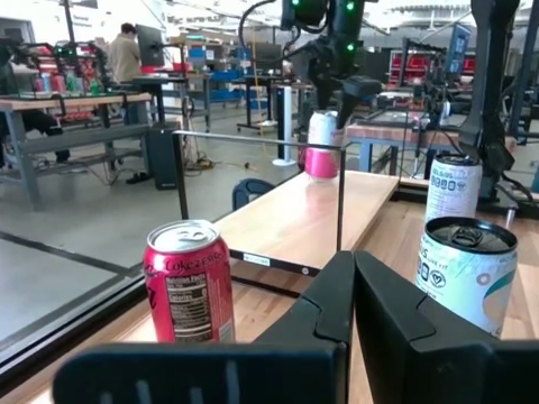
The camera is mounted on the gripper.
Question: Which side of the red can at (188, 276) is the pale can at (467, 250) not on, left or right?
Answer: left

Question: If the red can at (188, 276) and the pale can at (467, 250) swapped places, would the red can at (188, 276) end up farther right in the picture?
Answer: yes

